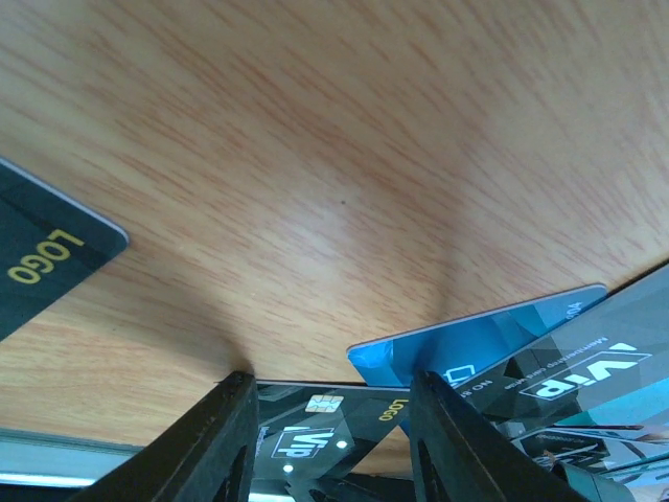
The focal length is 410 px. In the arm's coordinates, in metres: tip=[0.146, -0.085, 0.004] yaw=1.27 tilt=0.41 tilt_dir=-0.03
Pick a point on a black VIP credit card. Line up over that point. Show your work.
Black VIP credit card: pixel (56, 241)
Where the gripper would land: (332, 377)
Offset right in the image ≈ -0.039 m
Offset up in the image ≈ 0.052 m
Image right, in the arm's axes = (cos(yaw), sin(yaw)) = (cos(1.27), sin(1.27)) = (0.296, 0.955)
Image up, in the arm's axes = (-sin(yaw), cos(yaw)) = (-0.955, 0.296)
Move = offset right · image right + offset up · image up = -0.039 · (0.296, 0.955) + 0.052 · (-0.955, 0.296) = (-0.061, -0.022) m
Target = tip + move = (0.146, -0.085) + (-0.061, -0.022) = (0.085, -0.107) m
Distance to move = √((-0.061)² + (-0.022)²) = 0.065 m
Lined up before moving (within 0.02 m)? 0.065 ≥ 0.02, so no
